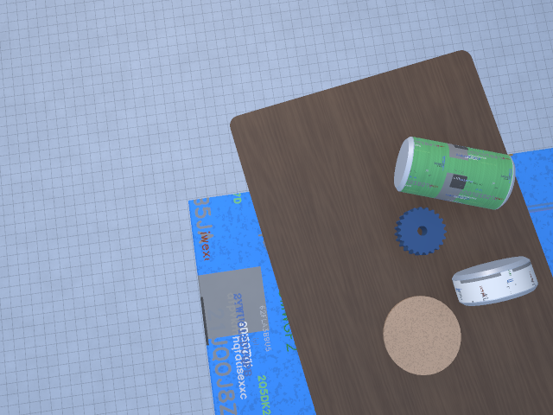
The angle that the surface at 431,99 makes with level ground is 0 degrees.
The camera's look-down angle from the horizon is 83 degrees.
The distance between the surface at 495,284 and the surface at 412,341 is 12 centimeters.
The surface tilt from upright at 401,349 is 90 degrees.
